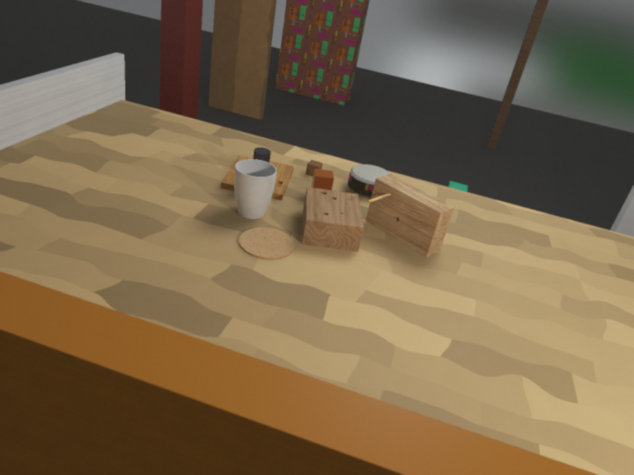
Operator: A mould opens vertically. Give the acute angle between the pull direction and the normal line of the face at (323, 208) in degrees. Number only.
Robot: 1
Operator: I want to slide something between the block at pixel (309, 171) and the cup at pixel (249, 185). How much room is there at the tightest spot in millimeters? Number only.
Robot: 173
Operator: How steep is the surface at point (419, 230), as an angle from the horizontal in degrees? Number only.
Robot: 90
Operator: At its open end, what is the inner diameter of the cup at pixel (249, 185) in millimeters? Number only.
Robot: 64
